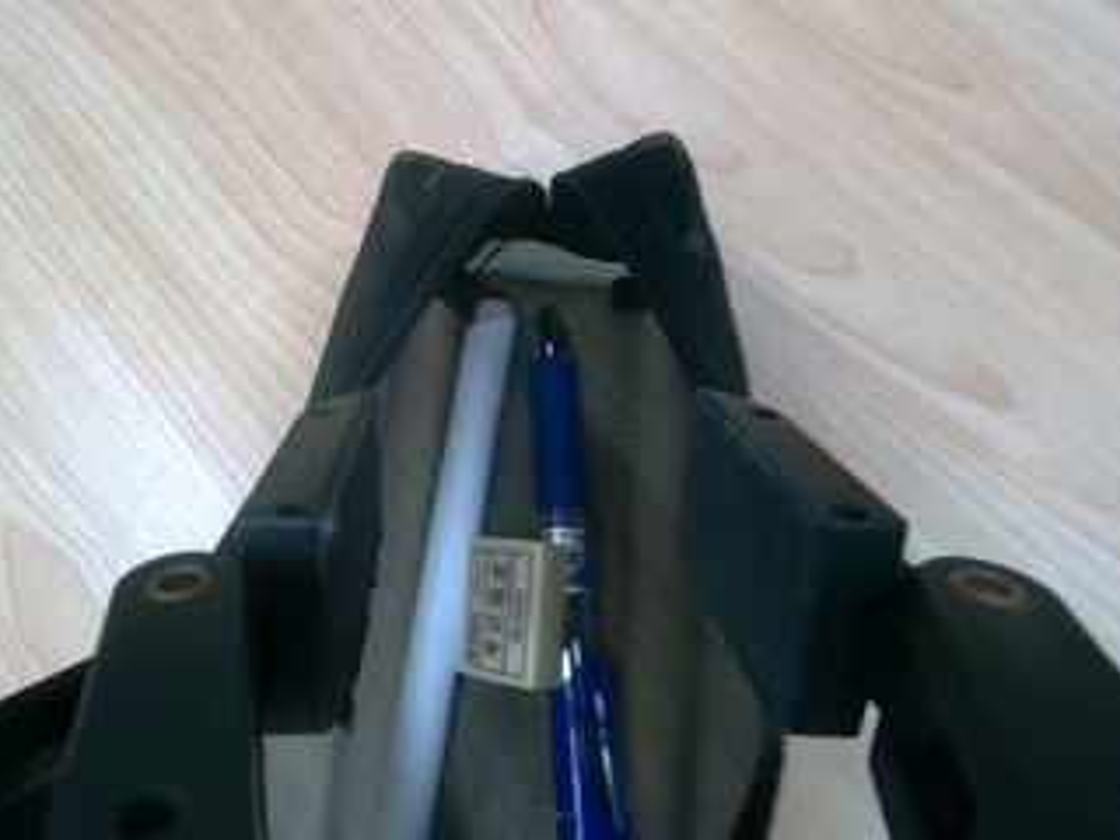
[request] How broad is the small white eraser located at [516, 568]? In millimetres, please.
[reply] The small white eraser located at [516, 568]: about 23 millimetres.
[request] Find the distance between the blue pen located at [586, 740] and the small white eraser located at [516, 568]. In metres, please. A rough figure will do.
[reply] roughly 0.04 metres
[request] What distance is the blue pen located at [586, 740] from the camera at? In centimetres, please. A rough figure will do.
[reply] 17 centimetres from the camera.
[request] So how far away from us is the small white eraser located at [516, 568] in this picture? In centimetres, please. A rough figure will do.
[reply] Close to 18 centimetres.
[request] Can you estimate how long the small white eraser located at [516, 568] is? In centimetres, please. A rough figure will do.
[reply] Probably 3 centimetres.
